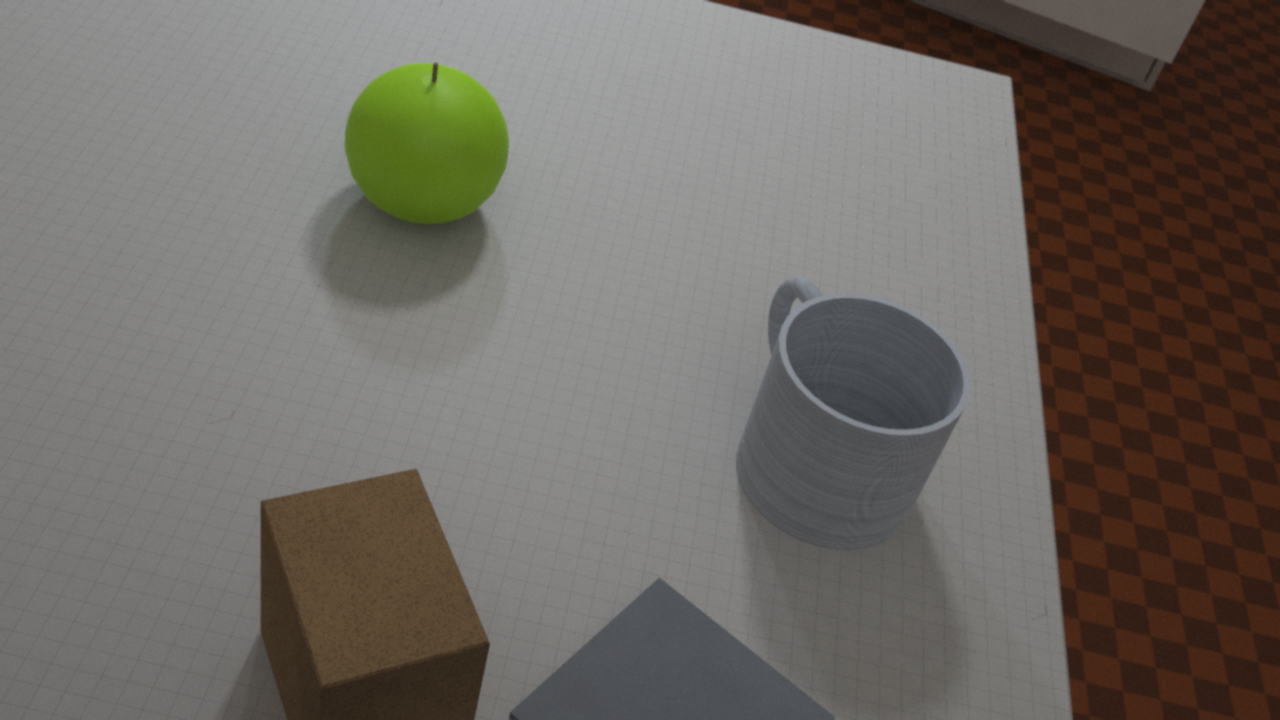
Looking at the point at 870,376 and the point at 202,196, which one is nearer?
the point at 870,376

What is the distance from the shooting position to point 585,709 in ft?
1.761

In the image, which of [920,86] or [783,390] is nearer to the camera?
[783,390]

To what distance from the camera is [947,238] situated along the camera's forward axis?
80.7cm

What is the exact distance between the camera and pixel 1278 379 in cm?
178.1

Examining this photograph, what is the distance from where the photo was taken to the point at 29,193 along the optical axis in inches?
27.01

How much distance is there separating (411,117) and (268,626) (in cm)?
26.9

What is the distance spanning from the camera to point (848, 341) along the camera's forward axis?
0.646m

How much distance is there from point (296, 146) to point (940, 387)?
1.211ft

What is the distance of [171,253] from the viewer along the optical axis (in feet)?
2.216

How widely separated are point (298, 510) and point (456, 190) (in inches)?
9.76

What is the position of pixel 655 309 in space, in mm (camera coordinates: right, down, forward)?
(8, -26, 714)

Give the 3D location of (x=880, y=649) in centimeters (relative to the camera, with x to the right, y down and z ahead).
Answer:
(10.2, 12.3, 58.9)

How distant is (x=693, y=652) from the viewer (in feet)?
1.853

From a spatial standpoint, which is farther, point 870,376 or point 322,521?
point 870,376

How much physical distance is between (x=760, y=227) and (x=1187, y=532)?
3.230ft

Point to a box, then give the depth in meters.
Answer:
(367, 605), 0.460 meters

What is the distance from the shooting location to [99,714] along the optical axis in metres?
0.502
